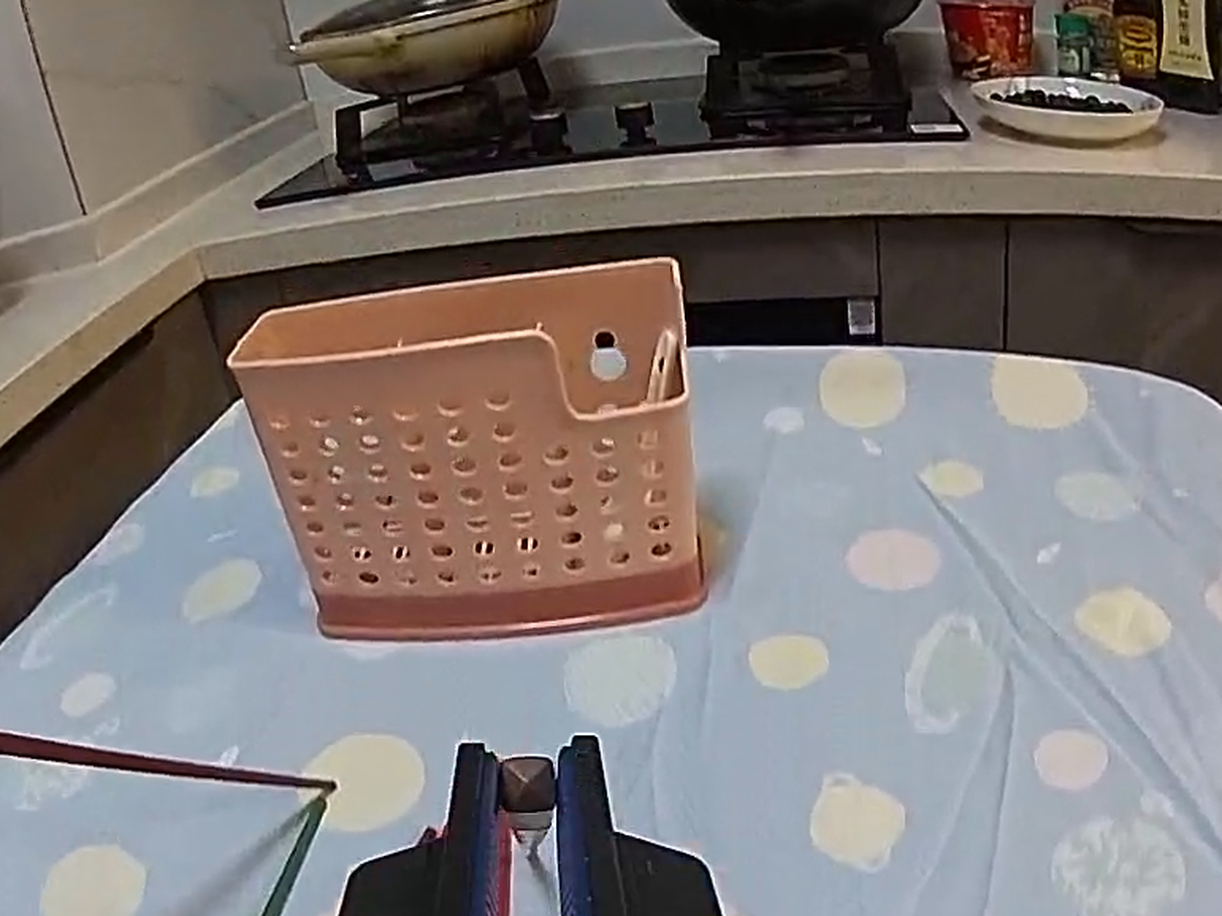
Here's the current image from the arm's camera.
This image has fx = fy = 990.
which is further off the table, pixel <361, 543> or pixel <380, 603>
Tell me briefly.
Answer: The one that's higher is pixel <361, 543>.
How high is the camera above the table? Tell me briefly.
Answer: The lens's height over the table is 284 mm.
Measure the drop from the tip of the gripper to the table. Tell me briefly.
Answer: The tool tip's height over the table is 182 mm.
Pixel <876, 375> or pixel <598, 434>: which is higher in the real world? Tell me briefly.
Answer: The one that's higher is pixel <598, 434>.
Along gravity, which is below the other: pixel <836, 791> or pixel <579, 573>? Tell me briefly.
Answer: The one that's lower is pixel <836, 791>.
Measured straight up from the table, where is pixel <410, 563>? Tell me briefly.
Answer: Pixel <410, 563> is 39 mm above the table.
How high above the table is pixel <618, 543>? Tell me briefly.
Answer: Measured up from the table, pixel <618, 543> is at 38 mm.
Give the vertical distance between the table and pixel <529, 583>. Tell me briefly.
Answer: Pixel <529, 583> is 24 mm above the table.
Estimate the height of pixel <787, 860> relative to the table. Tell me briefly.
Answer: Pixel <787, 860> is 0 mm above the table.
